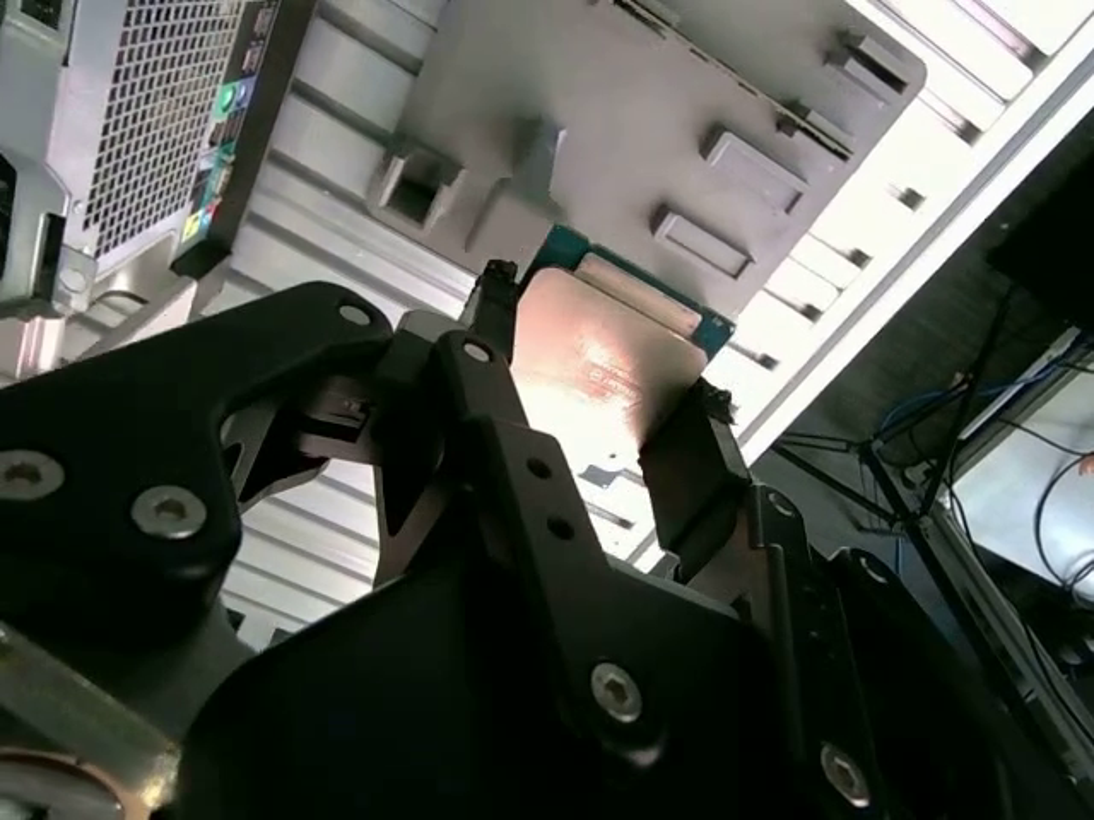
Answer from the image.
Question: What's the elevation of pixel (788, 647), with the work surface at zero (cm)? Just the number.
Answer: 31.9

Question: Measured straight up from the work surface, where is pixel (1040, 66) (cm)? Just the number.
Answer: 0.0

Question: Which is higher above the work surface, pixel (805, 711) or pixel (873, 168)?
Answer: pixel (805, 711)

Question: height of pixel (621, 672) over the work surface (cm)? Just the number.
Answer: 33.0

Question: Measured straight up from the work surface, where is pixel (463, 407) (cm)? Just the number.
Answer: 29.2

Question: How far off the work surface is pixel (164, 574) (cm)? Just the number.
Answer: 33.0

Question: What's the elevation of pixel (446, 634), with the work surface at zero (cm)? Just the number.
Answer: 32.6

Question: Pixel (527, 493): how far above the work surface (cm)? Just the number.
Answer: 30.9

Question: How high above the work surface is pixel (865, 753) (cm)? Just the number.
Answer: 33.1

